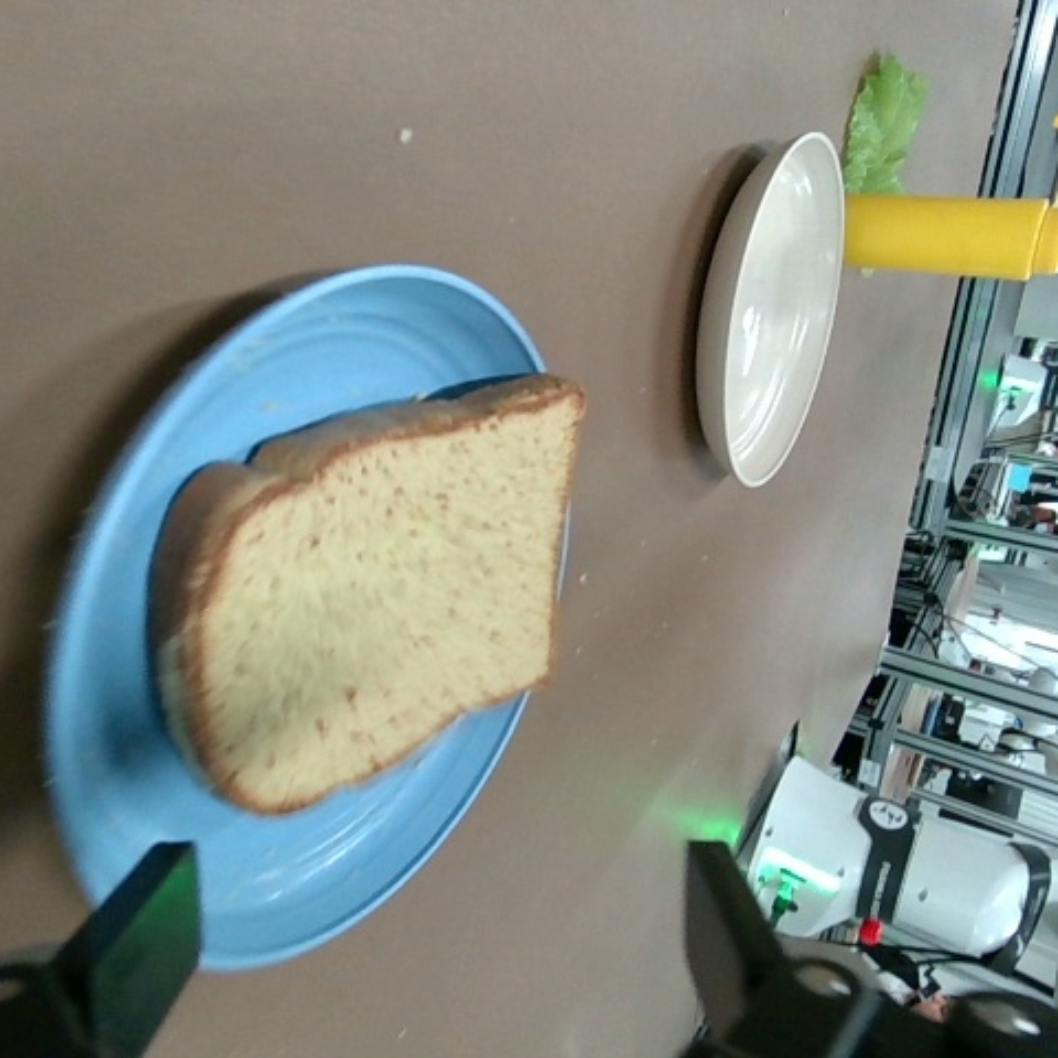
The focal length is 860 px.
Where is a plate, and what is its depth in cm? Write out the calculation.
Pixel: (779, 258)
Opposite edges: (739, 479), (796, 140)
Apparent size = sqrt((796 - 739)^2 + (479 - 140)^2) = 344 px
True size: about 18.0 cm
Distance = focal length * true size / apparent size = 860 * 18.0 / 344 = 45.0 cm
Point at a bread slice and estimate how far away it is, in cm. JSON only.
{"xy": [355, 583], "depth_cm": 23.7}
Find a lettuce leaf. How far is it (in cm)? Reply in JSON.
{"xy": [884, 115], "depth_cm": 60.9}
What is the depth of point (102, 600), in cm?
18.4
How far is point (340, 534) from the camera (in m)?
0.228
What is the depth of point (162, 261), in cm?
18.8
